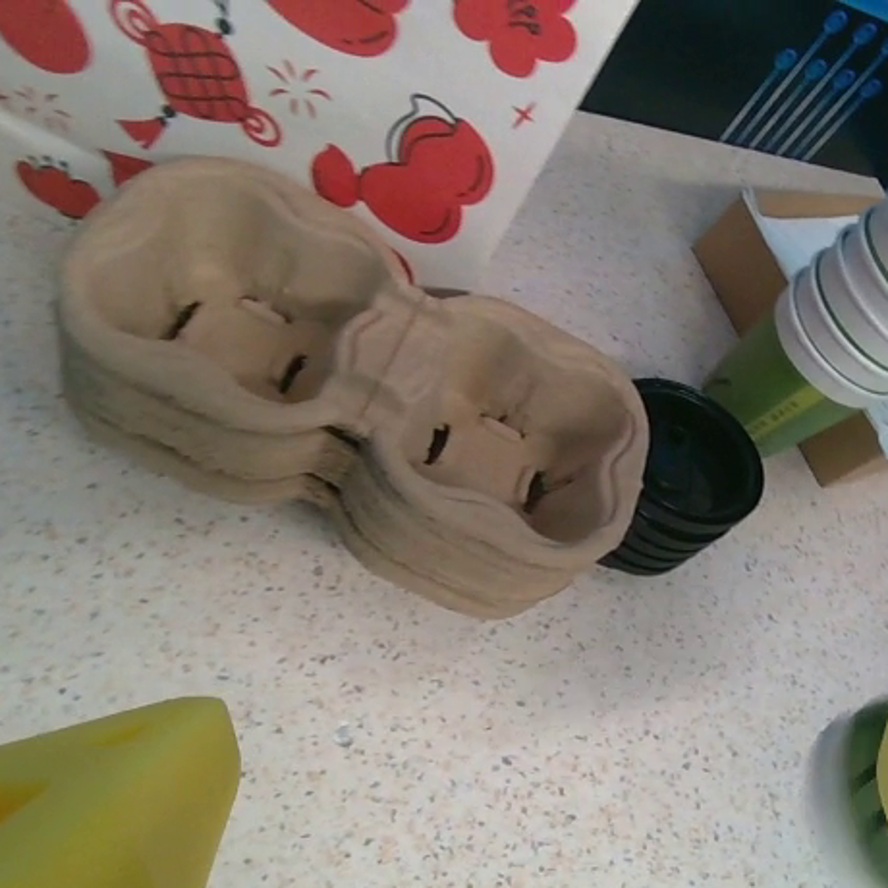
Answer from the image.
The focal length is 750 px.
- Answer false or true: the pulp cup carriers at [352, 416] is to the right of the black lids at [692, 473].
- false
- Between the black lids at [692, 473] and the pulp cup carriers at [352, 416], which has the larger pixel column number, counting from the image's left edge: the pulp cup carriers at [352, 416] or the black lids at [692, 473]?
- the black lids
- In the OpenGL convention, where the camera looks down the negative z axis, which object has a z value nearer to zero, the black lids at [692, 473] or the pulp cup carriers at [352, 416]?
- the pulp cup carriers
